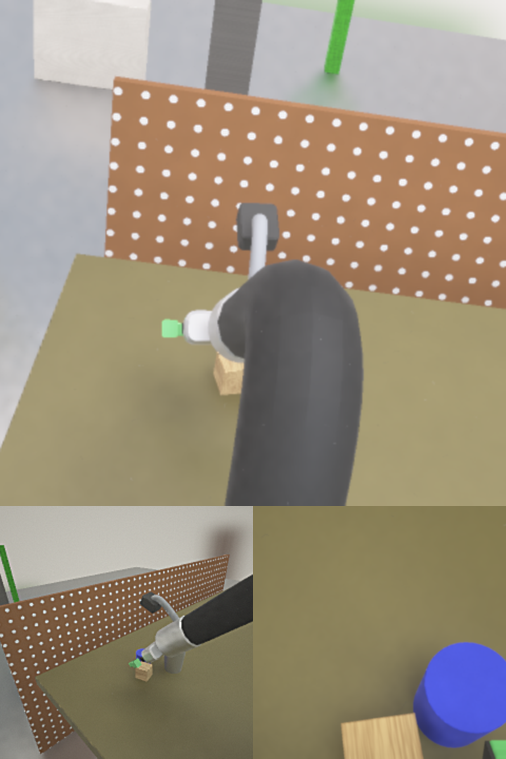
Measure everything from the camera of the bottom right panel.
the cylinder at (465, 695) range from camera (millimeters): 167
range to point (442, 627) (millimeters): 233
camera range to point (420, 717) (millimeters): 192
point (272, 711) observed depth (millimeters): 207
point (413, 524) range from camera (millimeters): 267
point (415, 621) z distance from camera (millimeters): 234
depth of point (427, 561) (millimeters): 254
